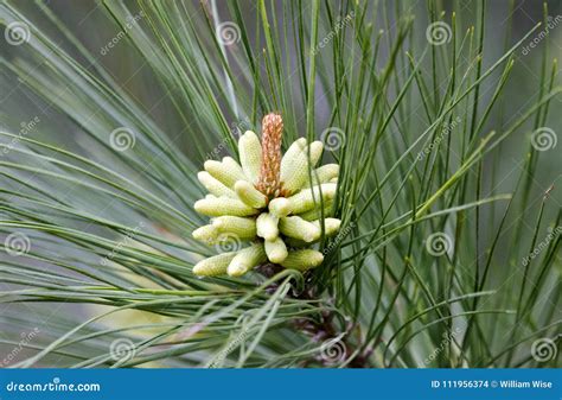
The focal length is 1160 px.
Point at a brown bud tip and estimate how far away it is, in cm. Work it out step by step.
Position in the image: (270, 154)
Edge pixels: (268, 196), (273, 113)
Apparent span = √((273 - 268)² + (196 - 113)²) = 83 px
True span ≈ 3.1 cm
Depth = focal length × true span / apparent span = 1160 × 3.1 / 83 = 43.3 cm
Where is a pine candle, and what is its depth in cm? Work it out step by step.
Position in the image: (267, 203)
Edge pixels: (214, 275), (313, 141)
Apparent span = √((313 - 214)² + (275 - 141)²) = 167 px
True span ≈ 6.2 cm
Depth = focal length × true span / apparent span = 1160 × 6.2 / 167 = 43.1 cm
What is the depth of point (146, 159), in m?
0.492
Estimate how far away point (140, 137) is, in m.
0.491
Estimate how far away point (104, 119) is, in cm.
50.0
